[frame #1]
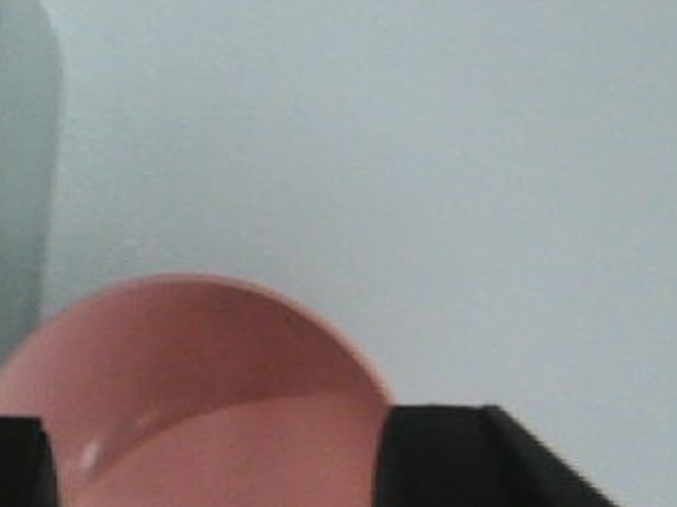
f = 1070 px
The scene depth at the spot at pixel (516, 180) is 37.3 centimetres.
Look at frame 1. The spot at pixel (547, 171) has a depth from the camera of 37.5 centimetres.
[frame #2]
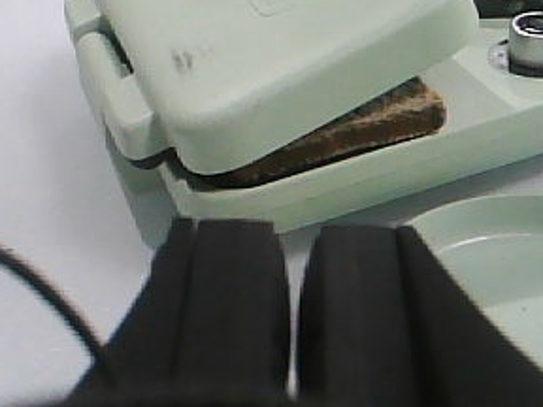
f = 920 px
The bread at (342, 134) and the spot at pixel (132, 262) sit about 13.5 centimetres from each other.
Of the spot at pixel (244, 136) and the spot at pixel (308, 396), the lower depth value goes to the spot at pixel (308, 396).
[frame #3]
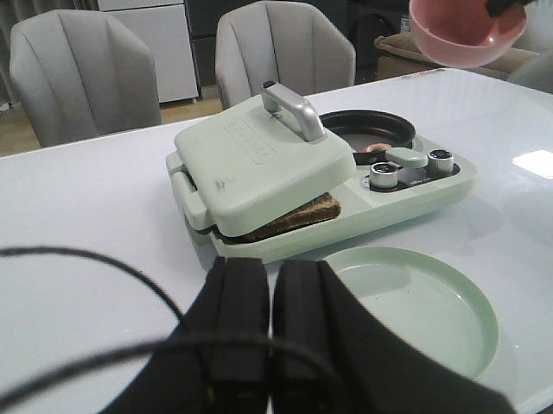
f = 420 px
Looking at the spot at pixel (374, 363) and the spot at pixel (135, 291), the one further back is the spot at pixel (135, 291).
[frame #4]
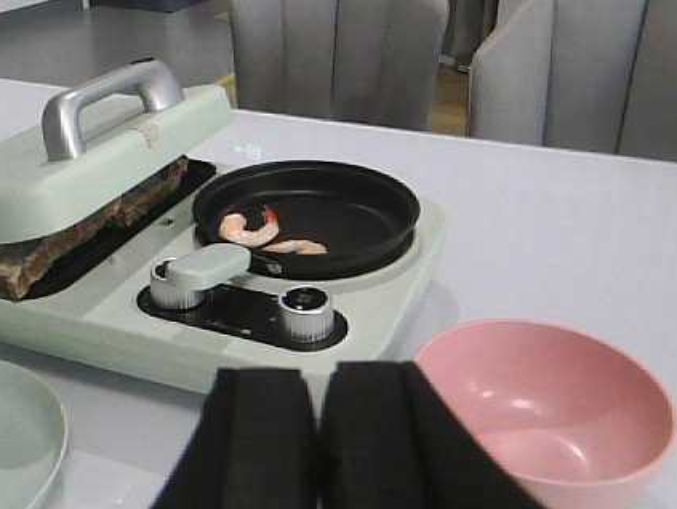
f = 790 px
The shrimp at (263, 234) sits 55.6 centimetres from the camera.
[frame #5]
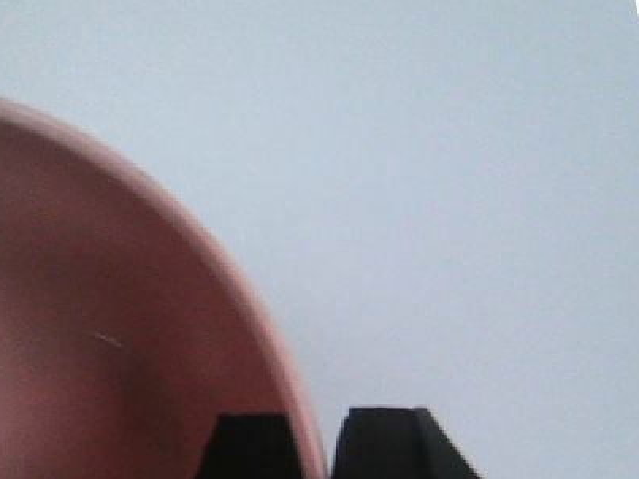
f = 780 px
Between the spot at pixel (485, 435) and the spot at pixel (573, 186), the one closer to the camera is the spot at pixel (485, 435).
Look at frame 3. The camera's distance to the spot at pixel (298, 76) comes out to 146.2 centimetres.
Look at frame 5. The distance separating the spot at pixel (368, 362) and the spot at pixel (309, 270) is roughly 5.4 centimetres.
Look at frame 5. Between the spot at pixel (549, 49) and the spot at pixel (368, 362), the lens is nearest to the spot at pixel (368, 362).
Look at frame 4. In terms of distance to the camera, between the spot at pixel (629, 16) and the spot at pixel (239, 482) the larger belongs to the spot at pixel (629, 16).
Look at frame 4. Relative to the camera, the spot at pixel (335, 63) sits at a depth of 182.5 centimetres.
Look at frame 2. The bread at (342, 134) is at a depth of 44.3 centimetres.
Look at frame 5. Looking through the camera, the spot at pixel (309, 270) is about 37.8 centimetres away.
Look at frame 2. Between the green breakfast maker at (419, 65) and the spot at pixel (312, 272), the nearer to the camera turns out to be the spot at pixel (312, 272).
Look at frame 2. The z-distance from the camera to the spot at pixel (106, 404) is 8.1 centimetres.
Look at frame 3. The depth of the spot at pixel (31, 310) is 45.7 centimetres.
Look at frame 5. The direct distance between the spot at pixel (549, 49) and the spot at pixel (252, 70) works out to 16.4 centimetres.
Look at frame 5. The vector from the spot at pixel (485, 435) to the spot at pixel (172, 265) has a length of 15.6 centimetres.
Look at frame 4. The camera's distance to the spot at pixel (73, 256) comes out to 51.1 centimetres.
